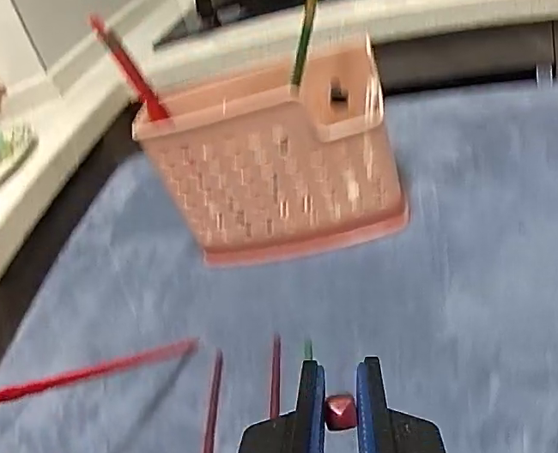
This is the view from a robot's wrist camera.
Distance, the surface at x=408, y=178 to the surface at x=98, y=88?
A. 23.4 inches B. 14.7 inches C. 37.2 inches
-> A. 23.4 inches
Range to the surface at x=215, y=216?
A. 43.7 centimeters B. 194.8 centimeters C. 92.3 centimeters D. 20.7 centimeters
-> A. 43.7 centimeters
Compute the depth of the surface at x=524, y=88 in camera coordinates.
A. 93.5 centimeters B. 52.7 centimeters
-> B. 52.7 centimeters
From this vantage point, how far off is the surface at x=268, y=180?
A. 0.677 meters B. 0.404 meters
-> B. 0.404 meters
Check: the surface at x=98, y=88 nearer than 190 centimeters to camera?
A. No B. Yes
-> B. Yes
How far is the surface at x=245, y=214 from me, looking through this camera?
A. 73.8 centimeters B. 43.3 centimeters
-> B. 43.3 centimeters
